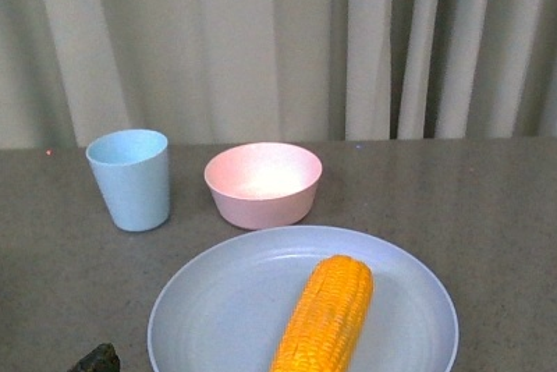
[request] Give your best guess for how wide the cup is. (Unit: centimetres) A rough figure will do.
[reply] 7
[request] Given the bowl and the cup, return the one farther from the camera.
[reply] bowl
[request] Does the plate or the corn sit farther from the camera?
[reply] plate
